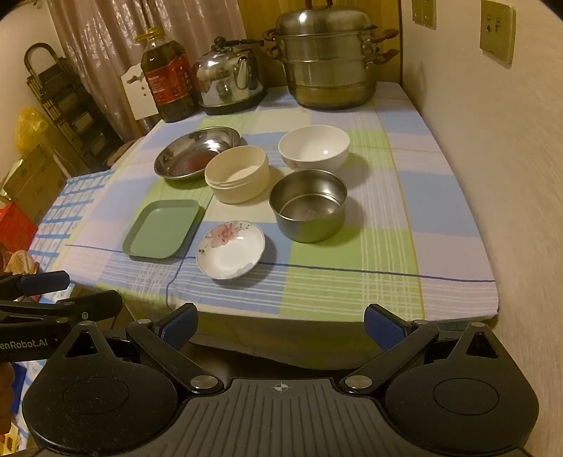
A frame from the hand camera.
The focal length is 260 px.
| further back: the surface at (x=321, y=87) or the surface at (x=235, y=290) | the surface at (x=321, y=87) |
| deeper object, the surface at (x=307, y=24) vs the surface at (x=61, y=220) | the surface at (x=61, y=220) |
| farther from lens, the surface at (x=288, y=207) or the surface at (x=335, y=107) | the surface at (x=335, y=107) |
